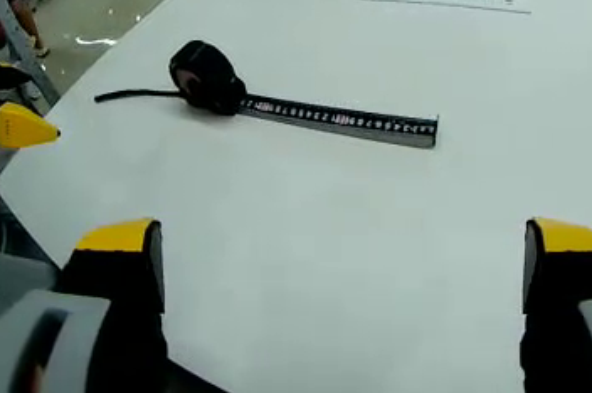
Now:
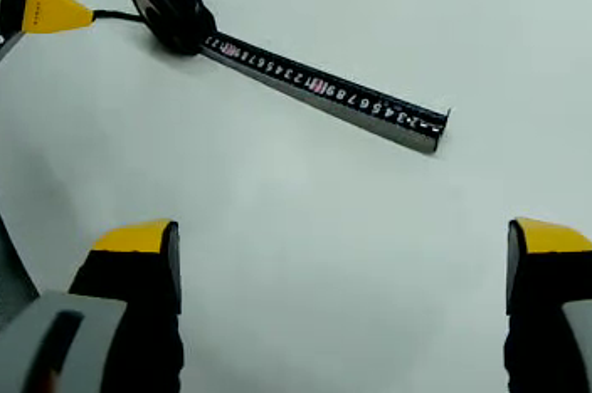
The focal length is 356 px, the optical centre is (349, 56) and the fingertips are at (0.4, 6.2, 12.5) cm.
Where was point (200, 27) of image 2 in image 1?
[236, 93]
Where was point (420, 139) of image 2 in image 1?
[422, 139]
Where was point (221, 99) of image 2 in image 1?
[260, 144]
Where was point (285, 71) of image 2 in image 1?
[313, 114]
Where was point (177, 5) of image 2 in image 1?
[216, 77]
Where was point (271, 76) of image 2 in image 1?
[303, 119]
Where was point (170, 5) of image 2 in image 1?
[211, 77]
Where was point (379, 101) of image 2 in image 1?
[388, 121]
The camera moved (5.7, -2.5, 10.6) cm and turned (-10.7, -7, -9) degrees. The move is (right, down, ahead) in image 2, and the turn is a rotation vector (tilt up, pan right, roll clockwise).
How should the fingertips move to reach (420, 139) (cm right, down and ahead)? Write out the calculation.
Same point in image 1: (422, 139)
Lens distortion: small
Corrected for the turn = (422, 139) rotated by (10.7, 7, 9) degrees = (457, 86)
Disparity in y = 86 - 139 = -53 px
Pixels from centre = 86 - 56 = 30 px
Depth = (focal length × move down - pixels from centre × move ahead) / disparity = (356 × (-2.5) - 30 × 10.6) / (-53) = (-890 - 318) / (-53) = -1208 / (-53) = 22.8 cm
Right of the camera ≈ 4.7 cm
Down from the camera ≈ 5.5 cm
From the fingertips = (right, down, depth) - fingertips = (4.7, 5.5, 22.8) - (0.4, 6.2, 12.5) = (4.3, -0.7, 10.3) cm
Would closing now pinch that exact spot? no
